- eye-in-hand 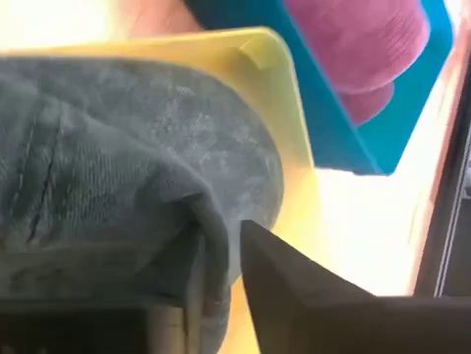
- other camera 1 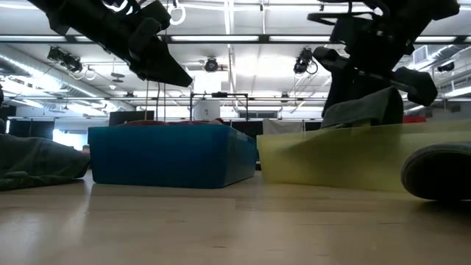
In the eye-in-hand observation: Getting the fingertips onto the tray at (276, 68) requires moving 0.030 meters right, 0.051 meters up and 0.072 meters forward.
